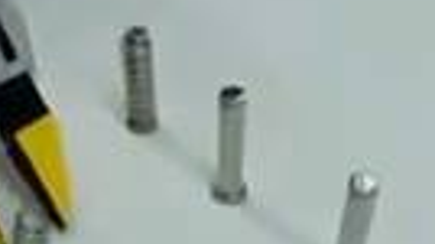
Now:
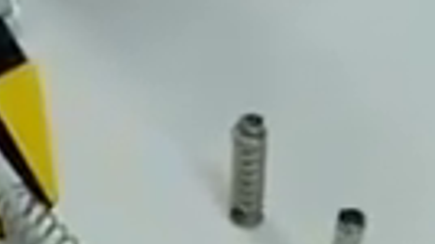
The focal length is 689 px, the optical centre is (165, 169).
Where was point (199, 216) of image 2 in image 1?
[104, 135]
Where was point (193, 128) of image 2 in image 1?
[94, 67]
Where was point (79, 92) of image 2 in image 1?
out of view
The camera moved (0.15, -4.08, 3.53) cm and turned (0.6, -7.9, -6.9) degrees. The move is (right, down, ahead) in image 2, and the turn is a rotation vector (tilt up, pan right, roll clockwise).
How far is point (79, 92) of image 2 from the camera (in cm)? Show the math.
In image 1: out of view, so can't triangulate
Estimated depth ≈ 42.5 cm
